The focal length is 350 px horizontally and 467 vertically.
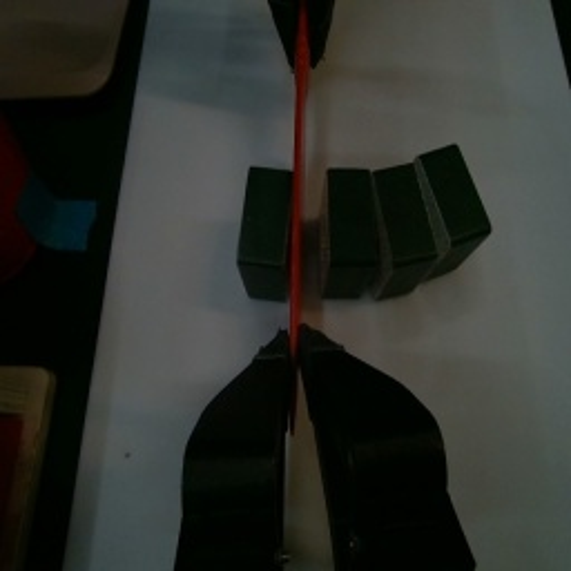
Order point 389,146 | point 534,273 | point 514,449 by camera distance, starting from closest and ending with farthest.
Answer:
1. point 514,449
2. point 534,273
3. point 389,146

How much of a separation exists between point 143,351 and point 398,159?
0.16 metres

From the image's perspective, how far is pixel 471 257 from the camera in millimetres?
175

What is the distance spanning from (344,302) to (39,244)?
0.16 m

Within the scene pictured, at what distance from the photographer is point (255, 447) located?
0.07m

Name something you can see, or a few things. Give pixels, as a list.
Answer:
- red knife (297, 157)

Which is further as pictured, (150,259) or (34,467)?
(150,259)

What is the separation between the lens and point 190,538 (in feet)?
0.22

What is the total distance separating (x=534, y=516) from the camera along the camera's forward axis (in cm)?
14.2

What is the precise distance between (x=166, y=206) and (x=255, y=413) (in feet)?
0.44

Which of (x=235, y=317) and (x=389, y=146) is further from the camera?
(x=389, y=146)

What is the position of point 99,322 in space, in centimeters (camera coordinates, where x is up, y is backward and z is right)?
(-1.3, -17.2, -9.4)

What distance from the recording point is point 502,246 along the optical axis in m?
0.18

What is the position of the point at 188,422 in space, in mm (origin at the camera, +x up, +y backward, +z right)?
(-46, -157, -45)

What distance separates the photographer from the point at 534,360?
16.0 centimetres

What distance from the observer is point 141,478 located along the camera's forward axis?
151 mm

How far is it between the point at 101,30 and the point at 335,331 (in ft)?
0.68

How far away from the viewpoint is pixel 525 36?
217mm
